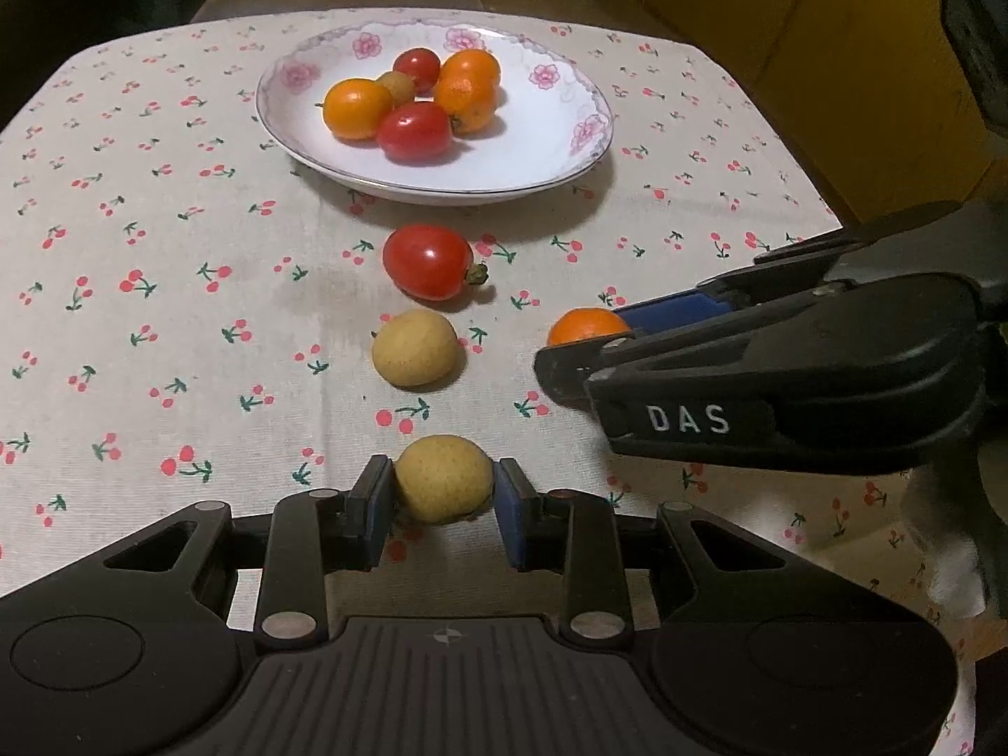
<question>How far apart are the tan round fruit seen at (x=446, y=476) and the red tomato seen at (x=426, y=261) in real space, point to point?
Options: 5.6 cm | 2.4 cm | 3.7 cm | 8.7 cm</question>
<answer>8.7 cm</answer>
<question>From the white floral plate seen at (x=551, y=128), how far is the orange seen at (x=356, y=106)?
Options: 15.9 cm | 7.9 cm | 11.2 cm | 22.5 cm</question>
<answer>11.2 cm</answer>
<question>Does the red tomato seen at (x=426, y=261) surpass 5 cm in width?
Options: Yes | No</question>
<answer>No</answer>
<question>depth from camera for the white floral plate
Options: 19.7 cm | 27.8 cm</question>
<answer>27.8 cm</answer>
